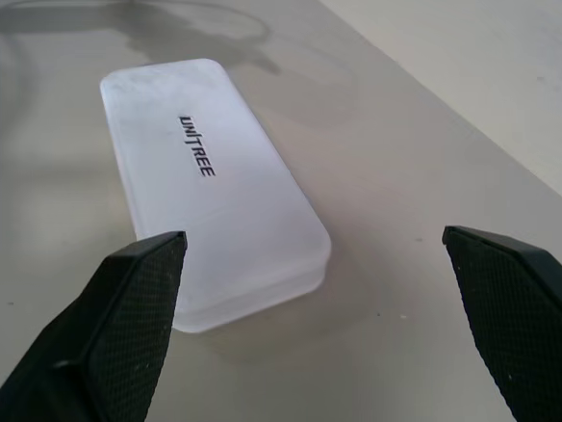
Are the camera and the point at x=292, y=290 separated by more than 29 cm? no
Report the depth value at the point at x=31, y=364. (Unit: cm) approx. 5.6 cm
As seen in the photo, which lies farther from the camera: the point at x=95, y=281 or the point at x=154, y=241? the point at x=154, y=241
